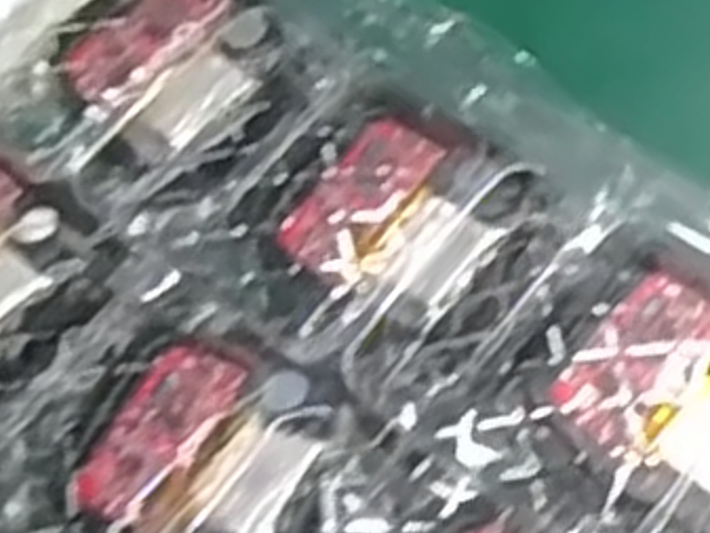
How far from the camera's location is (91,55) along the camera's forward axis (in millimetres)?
267

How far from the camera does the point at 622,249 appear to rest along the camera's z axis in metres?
0.233

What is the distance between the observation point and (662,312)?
0.225 metres

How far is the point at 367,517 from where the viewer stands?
207 millimetres

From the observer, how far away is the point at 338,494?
210 mm
